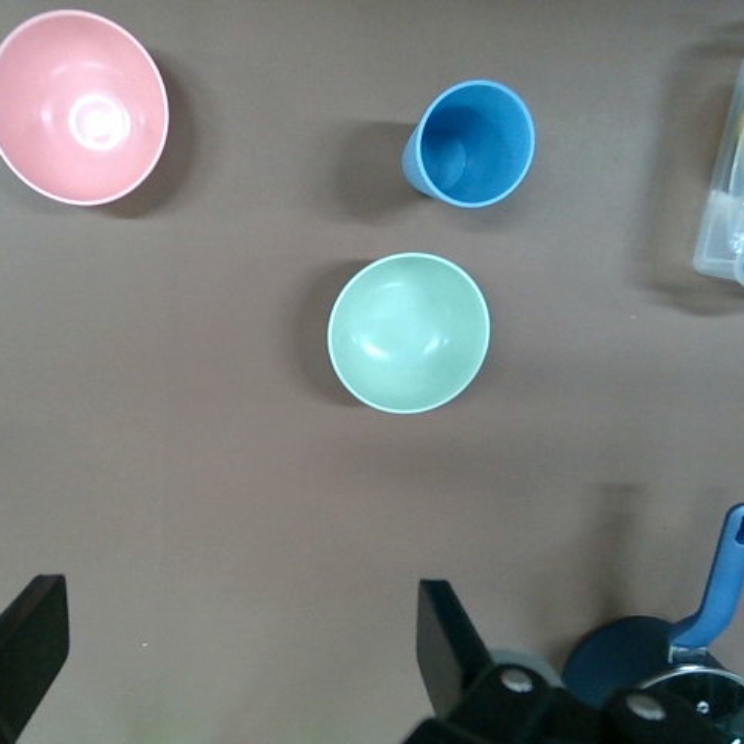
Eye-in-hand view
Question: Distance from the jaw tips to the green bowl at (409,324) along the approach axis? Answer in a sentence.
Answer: Counting only the direction the gripper points, the green bowl at (409,324) is ahead of the jaw tips by 38.7 centimeters.

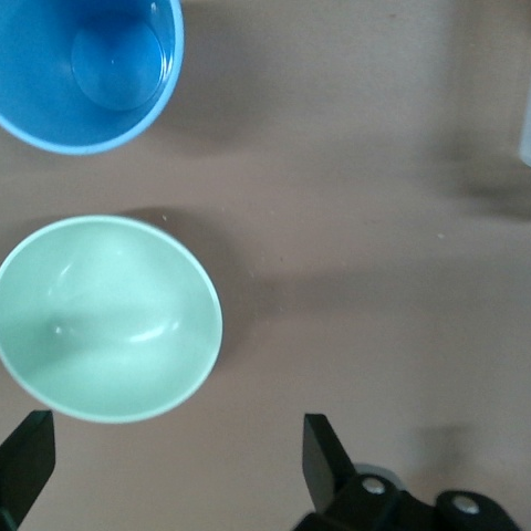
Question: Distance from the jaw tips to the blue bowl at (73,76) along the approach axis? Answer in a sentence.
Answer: Counting only the direction the gripper points, the blue bowl at (73,76) is ahead of the jaw tips by 10.5 centimeters.

